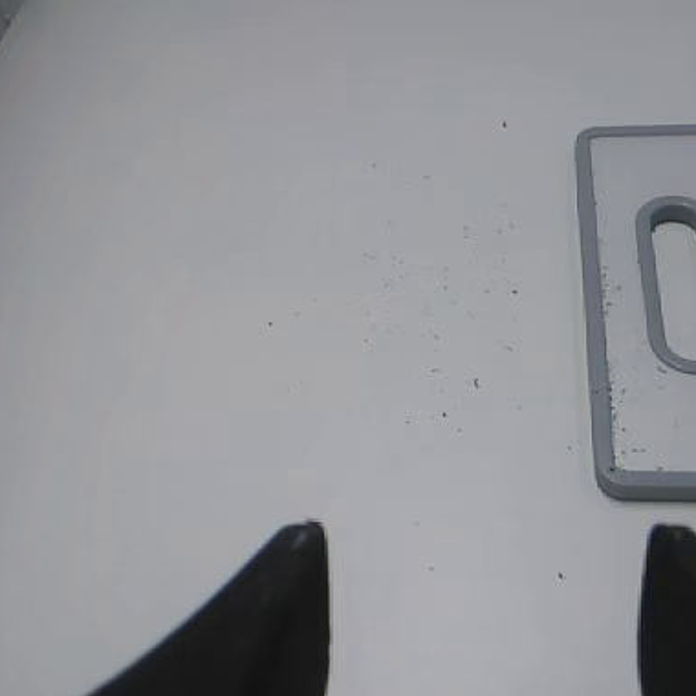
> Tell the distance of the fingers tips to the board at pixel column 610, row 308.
About 0.315 m
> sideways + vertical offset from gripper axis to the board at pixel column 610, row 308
Right by 0.063 m; down by 0.056 m
